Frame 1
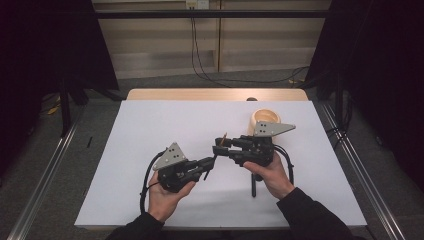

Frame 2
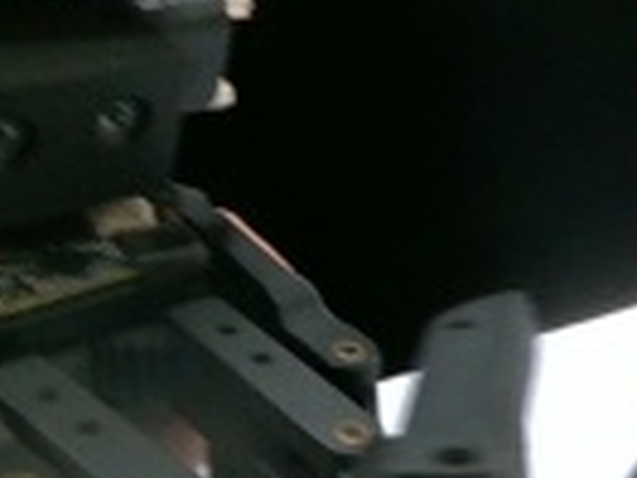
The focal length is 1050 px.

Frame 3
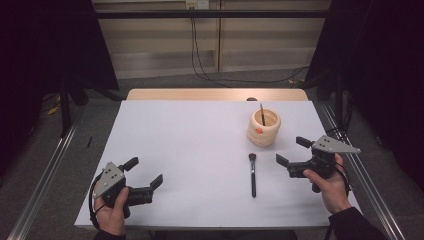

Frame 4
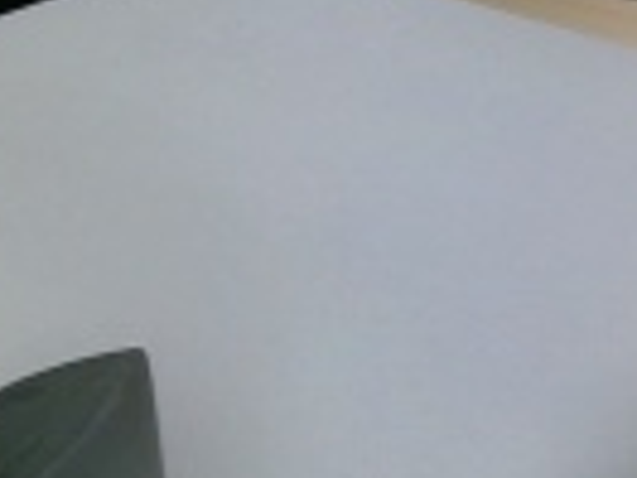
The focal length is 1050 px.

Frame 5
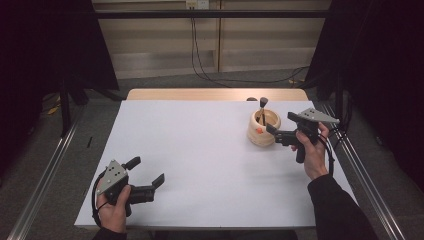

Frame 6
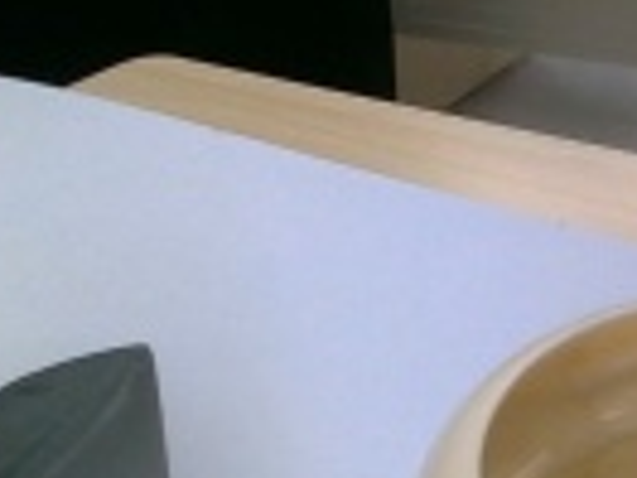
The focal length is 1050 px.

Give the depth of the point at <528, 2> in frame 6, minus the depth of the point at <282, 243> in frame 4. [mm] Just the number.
1278
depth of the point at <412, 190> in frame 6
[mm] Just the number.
454
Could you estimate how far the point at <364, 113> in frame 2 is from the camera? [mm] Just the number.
1209
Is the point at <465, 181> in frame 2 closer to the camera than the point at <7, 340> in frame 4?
No
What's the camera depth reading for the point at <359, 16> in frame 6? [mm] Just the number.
1477
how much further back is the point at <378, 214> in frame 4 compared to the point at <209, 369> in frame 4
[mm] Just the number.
62
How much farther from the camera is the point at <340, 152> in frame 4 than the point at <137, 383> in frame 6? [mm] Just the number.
356
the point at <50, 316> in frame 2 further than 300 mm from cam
No
